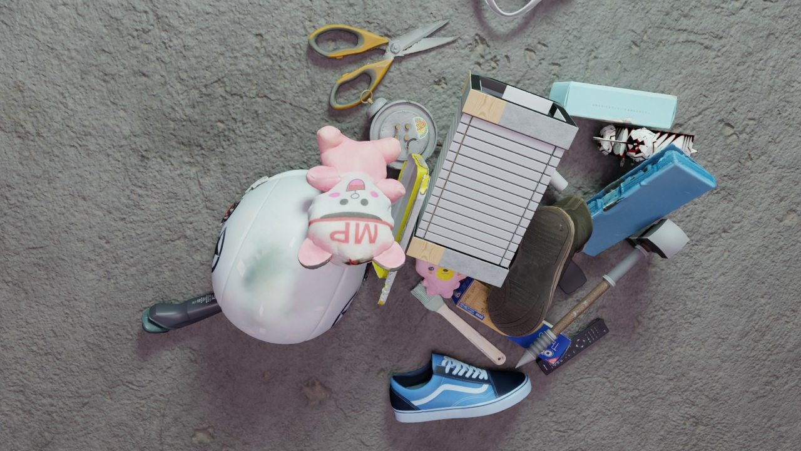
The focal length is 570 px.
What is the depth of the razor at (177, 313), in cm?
92.1
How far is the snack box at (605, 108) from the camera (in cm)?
88.5
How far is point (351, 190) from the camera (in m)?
0.736
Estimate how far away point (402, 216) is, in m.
0.830
